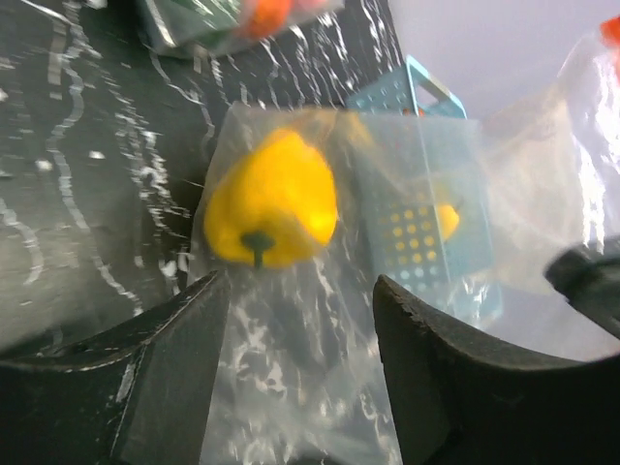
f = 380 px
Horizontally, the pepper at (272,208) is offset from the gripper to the left.
